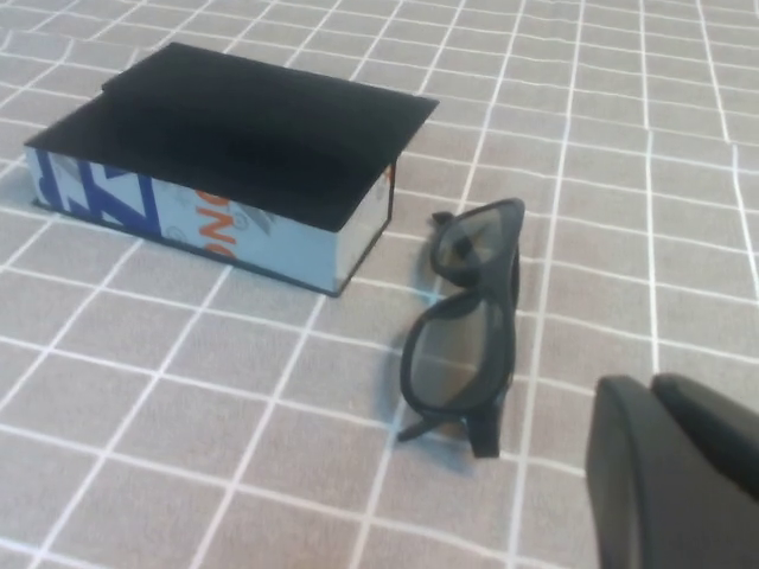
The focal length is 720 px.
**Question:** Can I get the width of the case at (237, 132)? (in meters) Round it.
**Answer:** It's about 0.17 meters across.

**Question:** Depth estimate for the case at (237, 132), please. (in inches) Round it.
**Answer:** That's 14 inches.

